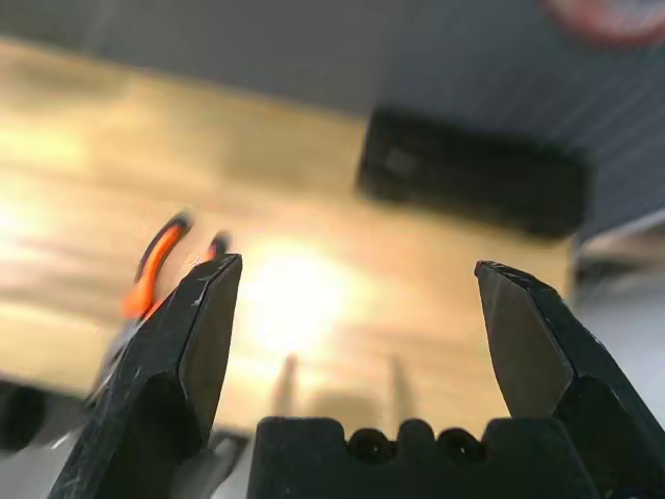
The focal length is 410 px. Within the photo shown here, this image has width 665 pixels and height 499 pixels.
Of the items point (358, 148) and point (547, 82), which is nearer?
point (547, 82)

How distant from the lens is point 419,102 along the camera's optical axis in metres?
0.349

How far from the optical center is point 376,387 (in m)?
0.359

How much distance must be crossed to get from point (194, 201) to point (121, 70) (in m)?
0.150

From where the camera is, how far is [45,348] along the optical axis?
34.1 cm

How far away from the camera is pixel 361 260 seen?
385mm

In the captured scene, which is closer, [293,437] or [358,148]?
[293,437]

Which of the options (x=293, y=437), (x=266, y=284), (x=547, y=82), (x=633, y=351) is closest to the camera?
(x=293, y=437)

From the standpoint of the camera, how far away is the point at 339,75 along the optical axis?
339 mm

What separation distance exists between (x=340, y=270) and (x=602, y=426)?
30.9 centimetres

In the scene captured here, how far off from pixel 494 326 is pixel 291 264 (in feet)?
0.899

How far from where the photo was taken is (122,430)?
6.7cm

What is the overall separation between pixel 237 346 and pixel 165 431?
285 millimetres

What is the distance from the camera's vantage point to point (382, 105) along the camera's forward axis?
1.196 feet

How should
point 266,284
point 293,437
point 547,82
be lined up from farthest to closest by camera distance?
point 266,284 → point 547,82 → point 293,437

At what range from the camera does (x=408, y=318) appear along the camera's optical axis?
1.236 ft

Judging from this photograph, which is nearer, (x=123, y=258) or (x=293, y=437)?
(x=293, y=437)

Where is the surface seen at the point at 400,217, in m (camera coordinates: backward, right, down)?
(-0.398, 0.071, -0.029)

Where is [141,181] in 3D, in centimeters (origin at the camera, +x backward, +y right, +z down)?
(-38.9, -17.5, -6.3)

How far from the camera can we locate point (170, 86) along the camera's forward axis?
405 mm

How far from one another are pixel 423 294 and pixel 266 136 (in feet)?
0.704

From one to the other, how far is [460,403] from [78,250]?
36.7cm

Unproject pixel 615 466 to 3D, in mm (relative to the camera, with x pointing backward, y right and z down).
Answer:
(-71, 50, 38)
